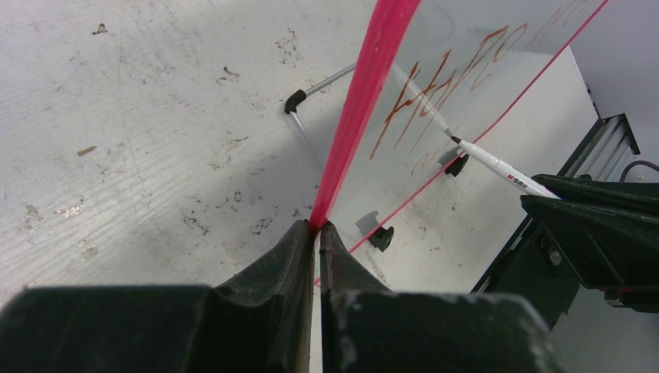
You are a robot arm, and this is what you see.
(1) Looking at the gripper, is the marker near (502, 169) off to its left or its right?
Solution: right
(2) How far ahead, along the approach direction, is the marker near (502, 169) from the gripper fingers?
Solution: ~7.8 centimeters
